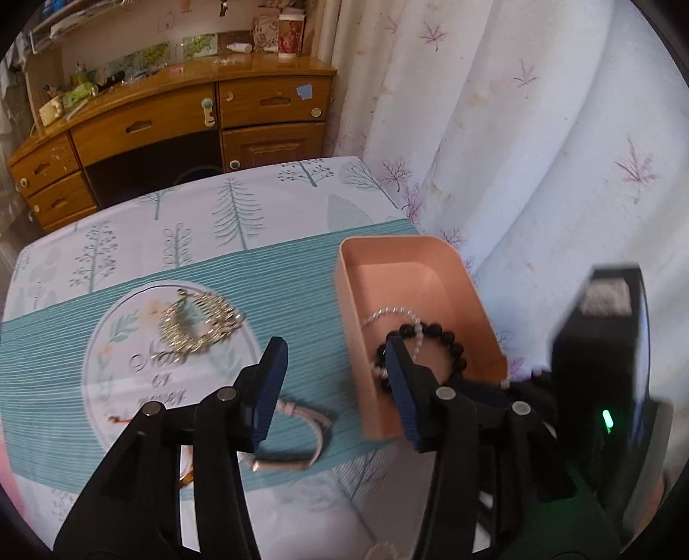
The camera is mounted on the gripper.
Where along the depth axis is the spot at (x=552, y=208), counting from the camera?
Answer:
23.4 cm
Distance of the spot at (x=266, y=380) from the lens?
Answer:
8.6 cm
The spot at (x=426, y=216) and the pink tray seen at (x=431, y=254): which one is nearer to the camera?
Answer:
The pink tray seen at (x=431, y=254)
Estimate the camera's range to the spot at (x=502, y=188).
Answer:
31.8 cm
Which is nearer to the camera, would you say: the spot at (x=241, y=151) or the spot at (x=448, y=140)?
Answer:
The spot at (x=448, y=140)
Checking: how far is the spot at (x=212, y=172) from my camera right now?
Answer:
76.2 cm
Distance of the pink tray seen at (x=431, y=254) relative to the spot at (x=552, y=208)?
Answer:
17.2 cm
